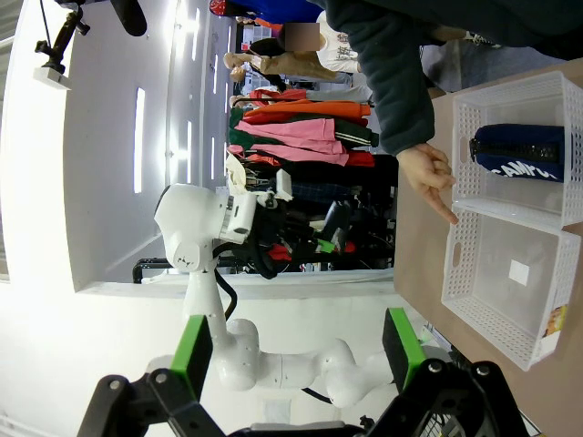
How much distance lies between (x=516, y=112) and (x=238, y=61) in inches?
123.86

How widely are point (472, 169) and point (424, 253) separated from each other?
339 millimetres

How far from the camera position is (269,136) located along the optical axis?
1.87 meters

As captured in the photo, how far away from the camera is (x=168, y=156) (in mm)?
4088

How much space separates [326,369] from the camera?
940 millimetres

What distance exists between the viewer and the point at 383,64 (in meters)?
0.48

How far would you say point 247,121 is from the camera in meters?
1.91

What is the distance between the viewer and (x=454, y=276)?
627 millimetres

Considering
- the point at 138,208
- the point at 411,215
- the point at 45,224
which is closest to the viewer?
the point at 411,215

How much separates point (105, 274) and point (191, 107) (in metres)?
3.59

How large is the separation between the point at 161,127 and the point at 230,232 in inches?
147.12

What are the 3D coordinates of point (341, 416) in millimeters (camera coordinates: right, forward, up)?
(341, 2037, -1351)

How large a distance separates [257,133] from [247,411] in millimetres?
1812

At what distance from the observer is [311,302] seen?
2.02 meters

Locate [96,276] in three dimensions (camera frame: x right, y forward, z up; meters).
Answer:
(-1.483, 2.175, -0.394)

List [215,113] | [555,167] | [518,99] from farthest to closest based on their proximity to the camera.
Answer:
1. [215,113]
2. [518,99]
3. [555,167]

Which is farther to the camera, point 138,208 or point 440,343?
point 138,208

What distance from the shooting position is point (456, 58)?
177.2cm

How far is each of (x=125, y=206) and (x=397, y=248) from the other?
2.56 m

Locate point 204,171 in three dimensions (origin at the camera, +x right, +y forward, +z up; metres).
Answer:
(-1.640, 5.970, 0.978)

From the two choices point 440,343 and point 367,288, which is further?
point 367,288

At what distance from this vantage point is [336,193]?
2.00 m
